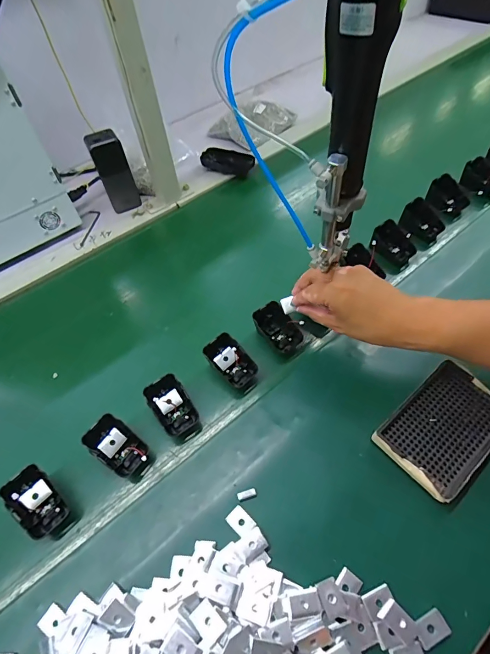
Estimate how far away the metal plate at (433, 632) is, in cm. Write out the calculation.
Edges: (418, 640), (446, 621)
Physical size ≈ 3.0 cm
Size in the image = √((446 − 418)² + (640 − 621)²) = 34 px
Focal length ≈ 370 px
Depth = focal length × physical size / size in the image = 370 × 3.0 / 34 = 32.6 cm
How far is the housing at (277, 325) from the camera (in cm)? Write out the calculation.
Edges: (259, 308), (294, 353)
Physical size ≈ 7.7 cm
Size in the image = √((294 − 259)² + (353 − 308)²) = 57 px
Depth = focal length × physical size / size in the image = 370 × 7.7 / 57 = 50.0 cm
